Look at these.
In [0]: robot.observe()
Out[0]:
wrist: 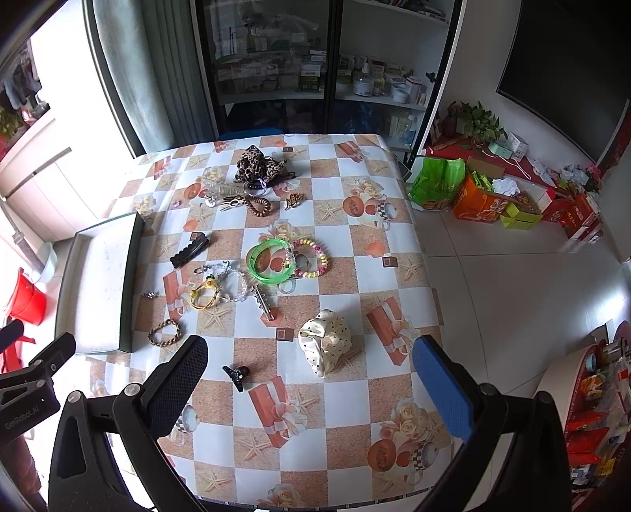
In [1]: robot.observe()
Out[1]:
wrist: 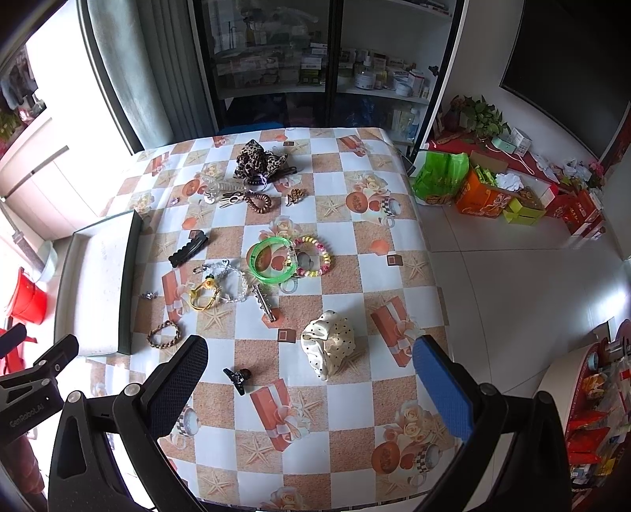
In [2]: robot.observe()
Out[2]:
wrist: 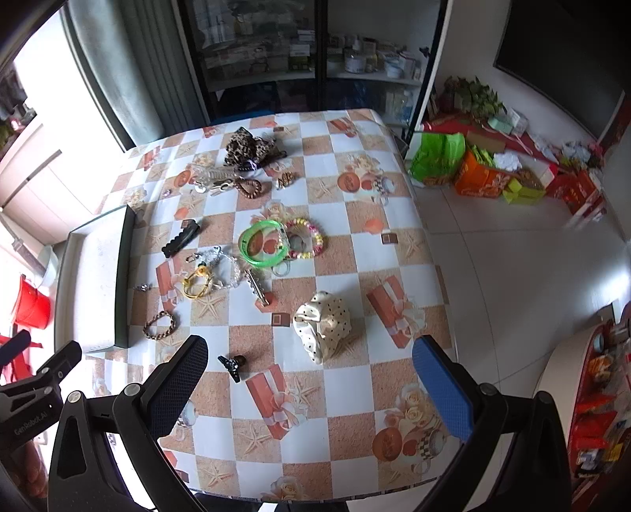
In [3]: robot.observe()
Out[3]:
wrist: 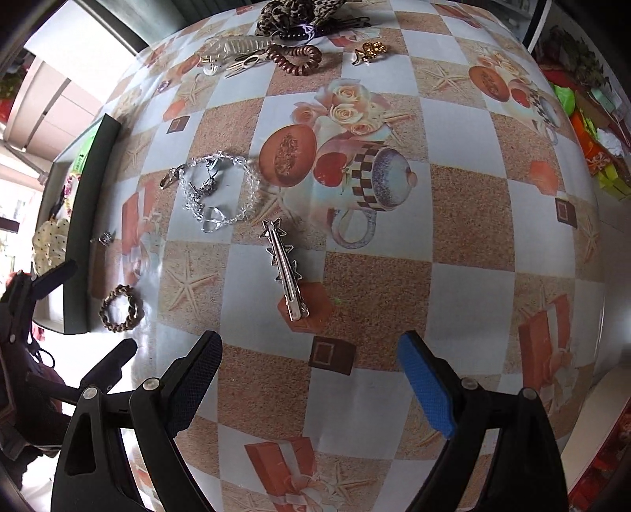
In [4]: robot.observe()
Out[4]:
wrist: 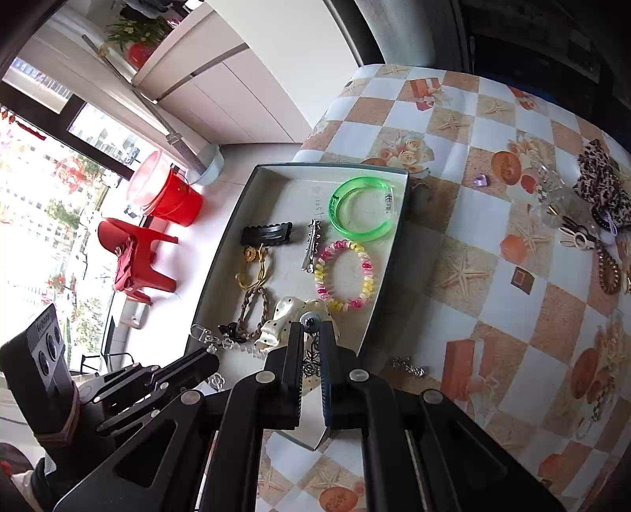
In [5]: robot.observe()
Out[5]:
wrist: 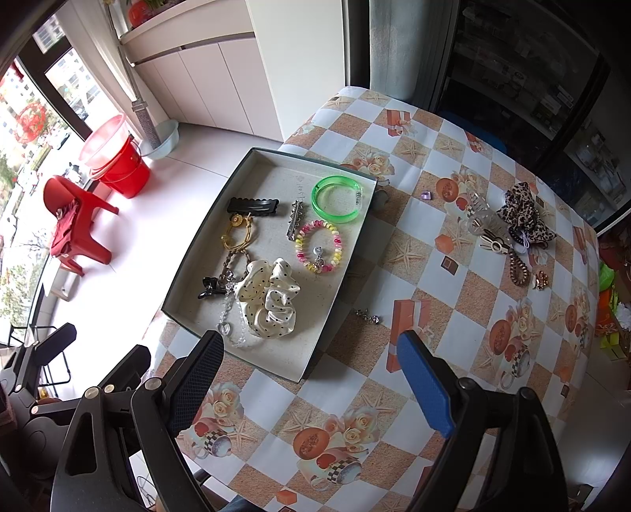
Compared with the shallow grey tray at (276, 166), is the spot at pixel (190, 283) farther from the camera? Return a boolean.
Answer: false
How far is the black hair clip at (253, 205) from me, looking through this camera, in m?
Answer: 0.341 m
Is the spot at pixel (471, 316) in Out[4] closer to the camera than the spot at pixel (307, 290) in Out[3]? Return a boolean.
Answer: false
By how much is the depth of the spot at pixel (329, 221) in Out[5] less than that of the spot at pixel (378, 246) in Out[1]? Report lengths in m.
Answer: 0.055 m
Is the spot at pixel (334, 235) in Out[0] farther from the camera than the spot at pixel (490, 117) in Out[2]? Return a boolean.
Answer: false
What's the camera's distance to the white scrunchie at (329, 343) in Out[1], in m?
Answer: 0.277 m
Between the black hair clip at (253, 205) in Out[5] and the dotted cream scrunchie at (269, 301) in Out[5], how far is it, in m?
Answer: 0.155 m
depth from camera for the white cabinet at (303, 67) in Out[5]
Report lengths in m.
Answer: 0.461 m
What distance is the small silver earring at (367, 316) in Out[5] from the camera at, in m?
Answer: 0.290 m
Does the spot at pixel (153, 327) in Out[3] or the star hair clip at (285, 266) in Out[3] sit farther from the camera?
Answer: the spot at pixel (153, 327) in Out[3]
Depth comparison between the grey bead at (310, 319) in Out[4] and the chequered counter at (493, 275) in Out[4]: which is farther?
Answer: the chequered counter
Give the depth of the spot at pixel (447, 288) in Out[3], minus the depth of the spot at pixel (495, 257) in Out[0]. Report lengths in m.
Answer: -0.936 m
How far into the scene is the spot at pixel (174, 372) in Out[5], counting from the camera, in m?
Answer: 0.079 m
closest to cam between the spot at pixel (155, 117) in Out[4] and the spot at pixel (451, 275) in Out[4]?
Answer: the spot at pixel (451, 275) in Out[4]
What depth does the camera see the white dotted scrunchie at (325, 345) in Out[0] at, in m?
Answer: 0.285 m
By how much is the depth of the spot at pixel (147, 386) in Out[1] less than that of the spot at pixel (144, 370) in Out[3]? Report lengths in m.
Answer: 0.094 m
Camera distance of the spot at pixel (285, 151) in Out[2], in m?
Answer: 0.445 m
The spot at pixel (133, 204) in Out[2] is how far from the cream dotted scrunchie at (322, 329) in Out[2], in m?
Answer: 0.478 m
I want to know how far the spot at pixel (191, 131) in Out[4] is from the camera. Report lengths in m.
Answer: 1.273 m
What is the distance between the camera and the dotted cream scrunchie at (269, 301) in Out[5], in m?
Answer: 0.263 m
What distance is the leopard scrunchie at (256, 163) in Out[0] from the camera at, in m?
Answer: 0.448 m
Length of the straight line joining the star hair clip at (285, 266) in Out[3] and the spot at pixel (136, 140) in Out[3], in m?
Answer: 0.246 m
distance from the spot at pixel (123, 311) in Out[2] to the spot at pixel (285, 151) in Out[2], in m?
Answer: 0.425 m
